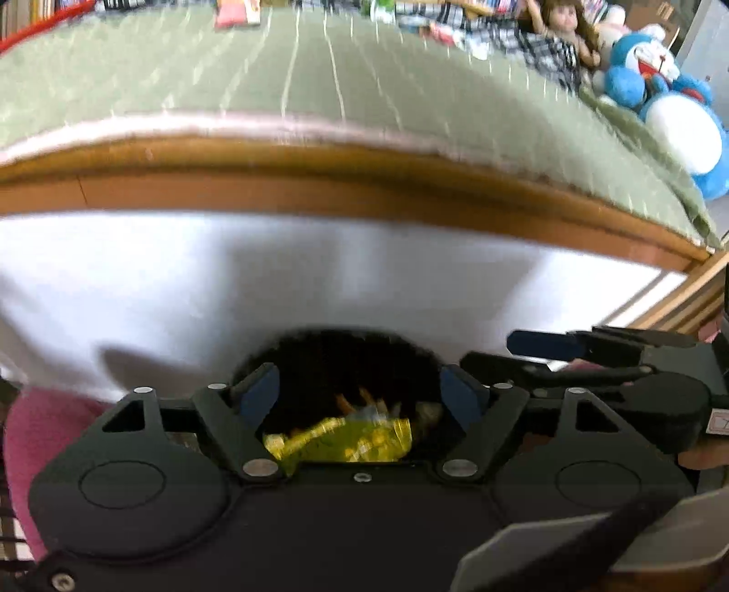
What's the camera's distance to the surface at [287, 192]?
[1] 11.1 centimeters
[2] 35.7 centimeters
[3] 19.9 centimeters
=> [3]
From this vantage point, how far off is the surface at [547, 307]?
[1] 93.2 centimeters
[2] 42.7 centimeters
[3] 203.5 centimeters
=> [2]
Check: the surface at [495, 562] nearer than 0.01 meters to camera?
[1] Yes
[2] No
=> [2]
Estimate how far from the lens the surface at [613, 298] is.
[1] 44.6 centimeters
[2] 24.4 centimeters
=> [1]
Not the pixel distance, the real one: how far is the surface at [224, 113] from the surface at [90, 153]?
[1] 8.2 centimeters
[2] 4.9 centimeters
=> [1]
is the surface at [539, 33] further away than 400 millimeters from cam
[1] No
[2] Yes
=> [2]
